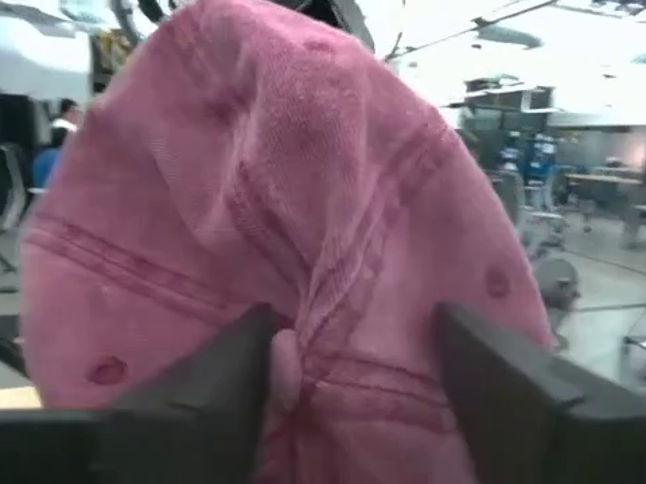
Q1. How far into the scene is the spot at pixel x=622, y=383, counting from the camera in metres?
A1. 2.44 m.

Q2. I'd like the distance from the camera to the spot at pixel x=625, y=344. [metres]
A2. 2.84 m.

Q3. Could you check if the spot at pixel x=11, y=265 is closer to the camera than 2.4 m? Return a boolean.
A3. False

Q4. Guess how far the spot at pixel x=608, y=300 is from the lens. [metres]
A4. 3.59 m.

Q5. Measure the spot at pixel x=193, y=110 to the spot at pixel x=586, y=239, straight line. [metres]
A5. 5.40 m.

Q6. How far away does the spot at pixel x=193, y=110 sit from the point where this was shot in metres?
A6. 0.12 m.

